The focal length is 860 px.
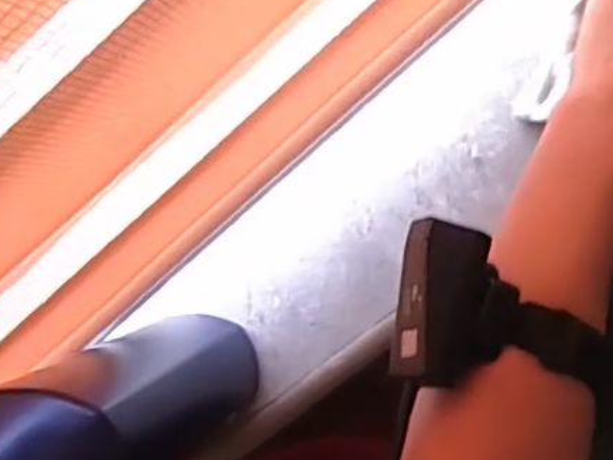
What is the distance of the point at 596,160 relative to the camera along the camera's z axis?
0.399 meters

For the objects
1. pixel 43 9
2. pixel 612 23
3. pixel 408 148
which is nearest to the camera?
pixel 43 9

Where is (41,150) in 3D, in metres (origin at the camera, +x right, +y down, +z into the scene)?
(-0.068, -0.021, 0.238)

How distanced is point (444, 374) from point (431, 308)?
28 mm

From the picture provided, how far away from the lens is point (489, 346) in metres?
0.359

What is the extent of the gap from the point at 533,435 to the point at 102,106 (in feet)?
0.739

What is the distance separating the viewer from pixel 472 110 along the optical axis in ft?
1.706

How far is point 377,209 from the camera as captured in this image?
536mm

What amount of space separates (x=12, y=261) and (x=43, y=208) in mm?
27

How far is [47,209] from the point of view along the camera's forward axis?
28.1 cm

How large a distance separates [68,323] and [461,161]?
24.6 centimetres

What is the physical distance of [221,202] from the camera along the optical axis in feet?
1.379

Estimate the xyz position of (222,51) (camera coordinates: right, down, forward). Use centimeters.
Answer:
(-2.4, -5.3, 26.4)

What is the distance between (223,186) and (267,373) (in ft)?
0.620

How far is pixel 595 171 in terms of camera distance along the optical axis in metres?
0.396

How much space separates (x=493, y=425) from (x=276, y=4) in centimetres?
19.6

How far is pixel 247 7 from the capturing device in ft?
0.826

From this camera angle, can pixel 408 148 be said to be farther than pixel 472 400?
Yes

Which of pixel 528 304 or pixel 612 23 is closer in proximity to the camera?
pixel 528 304

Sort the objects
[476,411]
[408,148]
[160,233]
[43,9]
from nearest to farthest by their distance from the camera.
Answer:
[43,9] → [476,411] → [160,233] → [408,148]

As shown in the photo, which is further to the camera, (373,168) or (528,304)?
(373,168)

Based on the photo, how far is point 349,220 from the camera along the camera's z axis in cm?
54.0

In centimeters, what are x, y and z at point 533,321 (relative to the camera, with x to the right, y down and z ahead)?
(10.0, 4.0, 36.6)
